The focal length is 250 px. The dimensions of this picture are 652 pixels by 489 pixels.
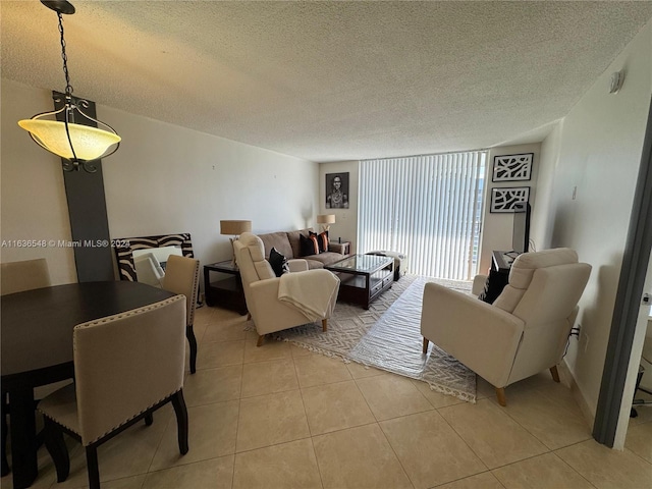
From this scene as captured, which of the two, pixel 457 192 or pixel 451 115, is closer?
pixel 451 115

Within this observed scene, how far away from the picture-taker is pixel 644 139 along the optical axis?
1.28 metres

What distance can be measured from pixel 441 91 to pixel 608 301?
1.90 metres

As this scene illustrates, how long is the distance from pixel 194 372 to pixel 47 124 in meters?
1.85

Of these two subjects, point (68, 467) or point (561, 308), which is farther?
point (561, 308)

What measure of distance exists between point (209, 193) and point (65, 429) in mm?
3034

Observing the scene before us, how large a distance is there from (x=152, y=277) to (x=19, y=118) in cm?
177

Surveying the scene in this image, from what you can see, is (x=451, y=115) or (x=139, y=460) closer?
(x=139, y=460)

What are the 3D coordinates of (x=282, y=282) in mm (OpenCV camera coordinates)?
(-401, 354, 2346)

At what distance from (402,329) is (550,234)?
1.99m

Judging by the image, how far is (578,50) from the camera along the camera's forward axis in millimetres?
1588

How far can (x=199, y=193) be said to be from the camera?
353cm

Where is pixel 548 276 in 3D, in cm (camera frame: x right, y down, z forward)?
(133, 19, 151)

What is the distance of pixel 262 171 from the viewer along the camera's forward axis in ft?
14.7

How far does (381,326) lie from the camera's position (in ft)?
9.28

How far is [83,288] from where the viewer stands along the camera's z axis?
1.84 meters

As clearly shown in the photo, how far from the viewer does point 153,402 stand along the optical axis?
124cm

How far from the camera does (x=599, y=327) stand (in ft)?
5.25

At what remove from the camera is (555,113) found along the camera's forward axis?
266cm

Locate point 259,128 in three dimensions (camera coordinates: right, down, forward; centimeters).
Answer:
(-86, -149, 326)

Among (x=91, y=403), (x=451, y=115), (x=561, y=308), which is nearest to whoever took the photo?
(x=91, y=403)

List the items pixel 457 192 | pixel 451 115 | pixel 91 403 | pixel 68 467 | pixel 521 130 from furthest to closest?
pixel 457 192 → pixel 521 130 → pixel 451 115 → pixel 68 467 → pixel 91 403

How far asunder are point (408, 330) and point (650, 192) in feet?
6.74
